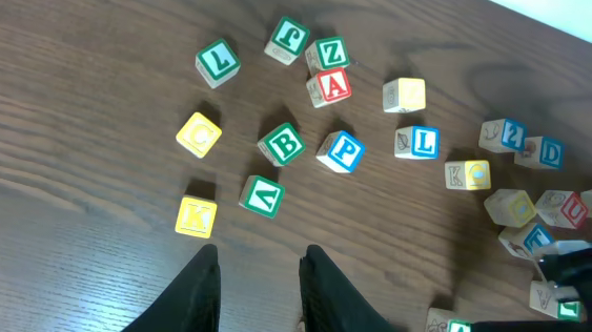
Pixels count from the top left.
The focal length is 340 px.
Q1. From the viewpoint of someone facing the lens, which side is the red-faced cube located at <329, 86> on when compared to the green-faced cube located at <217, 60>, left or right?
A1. left

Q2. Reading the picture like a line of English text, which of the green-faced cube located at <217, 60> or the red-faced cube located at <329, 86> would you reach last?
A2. the red-faced cube

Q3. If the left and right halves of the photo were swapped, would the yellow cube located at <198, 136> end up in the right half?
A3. yes

